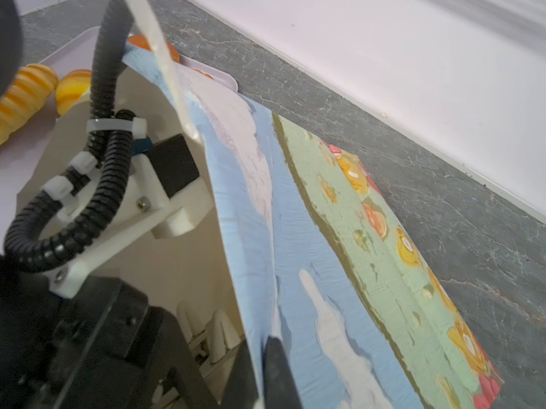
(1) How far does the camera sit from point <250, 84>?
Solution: 50.7 centimetres from the camera.
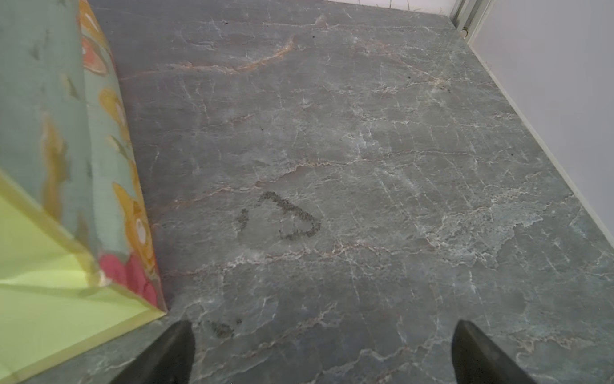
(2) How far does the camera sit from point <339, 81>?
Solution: 27.0 centimetres from the camera.
